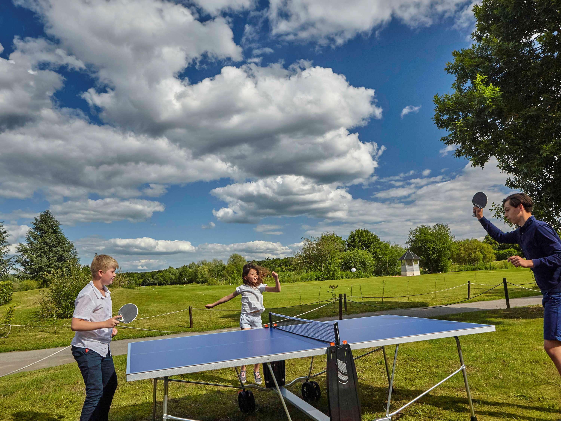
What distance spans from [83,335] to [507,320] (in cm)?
1218

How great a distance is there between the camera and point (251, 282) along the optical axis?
6195 mm

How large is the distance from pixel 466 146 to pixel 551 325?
9.40 meters

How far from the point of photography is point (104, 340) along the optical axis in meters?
3.86

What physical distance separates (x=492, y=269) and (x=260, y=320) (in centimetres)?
6017

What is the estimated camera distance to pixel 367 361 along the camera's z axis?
7.61 m

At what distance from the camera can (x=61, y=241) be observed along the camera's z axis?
160 feet

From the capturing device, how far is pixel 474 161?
11656mm

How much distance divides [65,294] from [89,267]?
32.7 feet

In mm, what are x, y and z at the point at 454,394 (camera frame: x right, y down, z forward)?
(2593, 2750, 5379)

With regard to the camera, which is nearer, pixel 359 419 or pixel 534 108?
pixel 359 419

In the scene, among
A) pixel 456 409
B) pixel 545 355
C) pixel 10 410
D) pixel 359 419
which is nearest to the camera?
pixel 359 419

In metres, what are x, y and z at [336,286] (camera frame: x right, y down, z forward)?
(2.43, 3.28, 15.58)

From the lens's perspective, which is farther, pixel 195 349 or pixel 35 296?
pixel 35 296

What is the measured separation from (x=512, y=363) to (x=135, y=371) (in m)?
6.80

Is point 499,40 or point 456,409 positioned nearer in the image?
point 456,409

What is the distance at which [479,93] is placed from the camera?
10.8 meters

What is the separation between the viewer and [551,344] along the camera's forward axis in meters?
3.86

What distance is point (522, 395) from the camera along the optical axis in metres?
5.14

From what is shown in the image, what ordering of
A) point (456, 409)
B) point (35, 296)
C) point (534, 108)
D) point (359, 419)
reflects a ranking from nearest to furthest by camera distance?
point (359, 419), point (456, 409), point (534, 108), point (35, 296)

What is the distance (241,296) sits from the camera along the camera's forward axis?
626 centimetres

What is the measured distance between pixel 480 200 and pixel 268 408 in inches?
171

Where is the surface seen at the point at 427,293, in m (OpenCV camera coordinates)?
(9.36, 5.29, 22.89)
